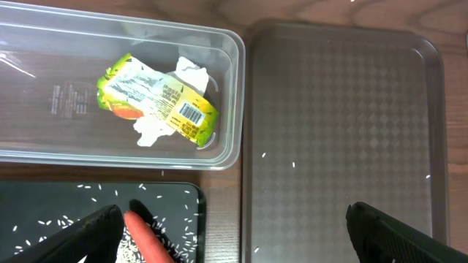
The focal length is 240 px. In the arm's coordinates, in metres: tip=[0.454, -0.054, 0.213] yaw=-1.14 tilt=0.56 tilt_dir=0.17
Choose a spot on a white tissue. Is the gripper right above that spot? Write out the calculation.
White tissue: pixel (153, 128)
Where the gripper would land: (208, 170)
Error right in the image: about -0.068 m
Error up in the image: about 0.052 m
Image right, in the arm's axes = (cos(yaw), sin(yaw)) = (cos(-1.14), sin(-1.14)) = (0.418, -0.909)
Image up, in the arm's axes = (-sin(yaw), cos(yaw)) = (0.909, 0.418)
Move = error right * image right + error up * image up = -0.068 * (0.418, -0.909) + 0.052 * (0.909, 0.418) = (0.019, 0.084) m
New position = tip + move = (0.454, -0.054) + (0.019, 0.084) = (0.473, 0.030) m
Length of the move = sqrt(0.019^2 + 0.084^2) = 0.086 m
Lined up (within 0.02 m)? 0.086 >= 0.02, so no
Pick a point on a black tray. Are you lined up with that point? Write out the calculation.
Black tray: pixel (345, 116)
Where the gripper would land: (208, 170)
Error right in the image: about 0.193 m
Error up in the image: about 0.076 m
Image right, in the arm's axes = (cos(yaw), sin(yaw)) = (cos(-1.14), sin(-1.14)) = (0.418, -0.909)
Image up, in the arm's axes = (-sin(yaw), cos(yaw)) = (0.909, 0.418)
Move = error right * image right + error up * image up = 0.193 * (0.418, -0.909) + 0.076 * (0.909, 0.418) = (0.150, -0.144) m
New position = tip + move = (0.454, -0.054) + (0.150, -0.144) = (0.604, -0.198) m
Length of the move = sqrt(0.150^2 + (-0.144)^2) = 0.208 m
Lined up (within 0.02 m)? 0.208 >= 0.02, so no
